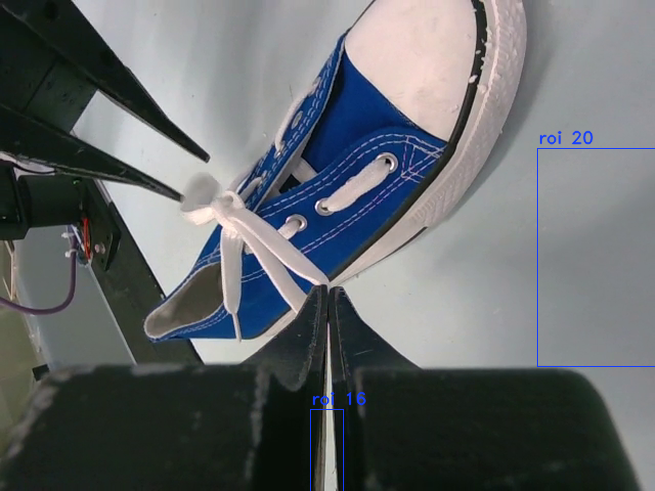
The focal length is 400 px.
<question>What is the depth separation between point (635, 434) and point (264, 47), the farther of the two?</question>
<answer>10.8 centimeters</answer>
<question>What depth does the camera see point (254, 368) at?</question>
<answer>3.6 centimeters</answer>
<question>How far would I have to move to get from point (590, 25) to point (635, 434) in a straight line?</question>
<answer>15.7 centimeters</answer>
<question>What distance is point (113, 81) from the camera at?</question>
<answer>19.8 centimeters</answer>
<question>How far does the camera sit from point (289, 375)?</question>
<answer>7.0 centimeters</answer>
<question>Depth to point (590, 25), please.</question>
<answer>14.7 centimeters</answer>
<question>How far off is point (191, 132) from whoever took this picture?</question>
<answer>33.3 centimeters</answer>
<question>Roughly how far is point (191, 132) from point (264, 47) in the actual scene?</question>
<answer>10.7 centimeters</answer>
